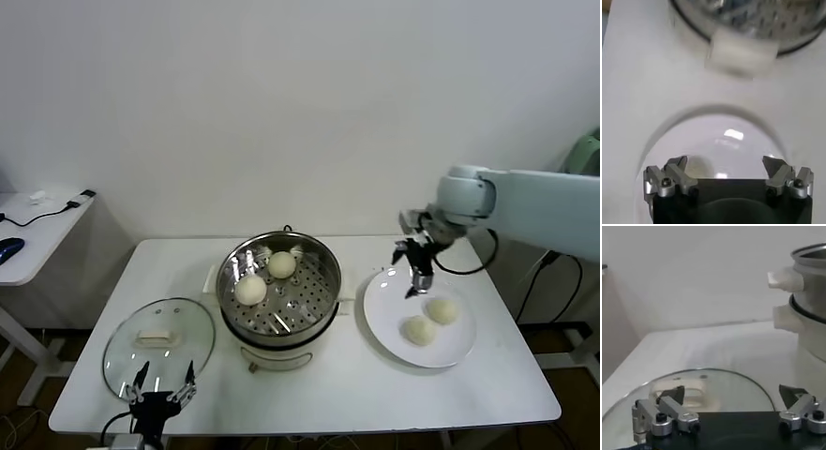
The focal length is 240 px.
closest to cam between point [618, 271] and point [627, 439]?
Point [627, 439]
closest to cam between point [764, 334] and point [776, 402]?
Point [776, 402]
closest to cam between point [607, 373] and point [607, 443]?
Point [607, 443]
